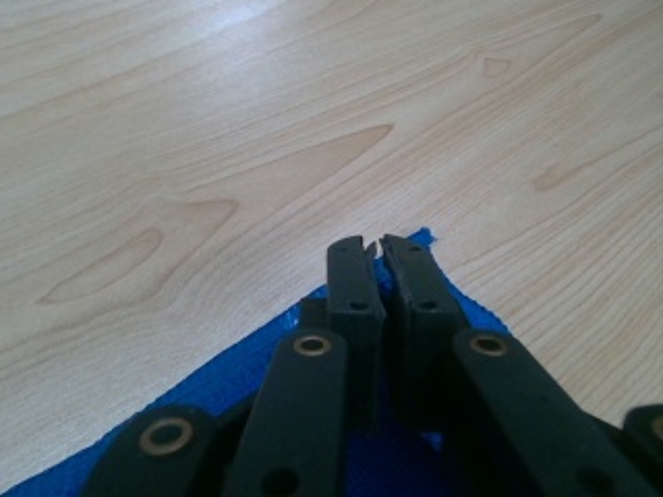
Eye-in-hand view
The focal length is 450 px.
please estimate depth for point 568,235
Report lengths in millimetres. Around 175 millimetres
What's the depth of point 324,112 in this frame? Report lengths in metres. Around 0.174 metres
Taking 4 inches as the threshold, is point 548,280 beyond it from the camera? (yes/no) Yes
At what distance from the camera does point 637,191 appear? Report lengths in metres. Around 0.196 metres
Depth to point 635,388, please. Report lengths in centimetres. Around 15.0 centimetres
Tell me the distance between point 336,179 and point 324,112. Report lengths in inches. Around 1.2 inches
